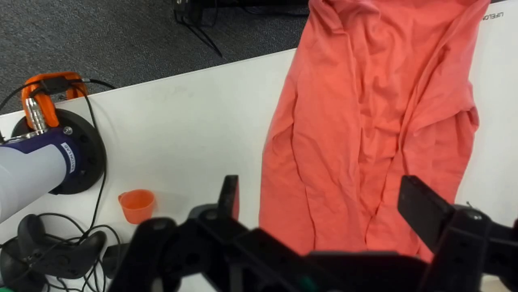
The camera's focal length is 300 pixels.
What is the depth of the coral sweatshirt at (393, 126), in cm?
50.8
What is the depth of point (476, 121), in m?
0.496
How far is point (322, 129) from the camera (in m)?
0.506
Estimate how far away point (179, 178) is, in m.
0.556
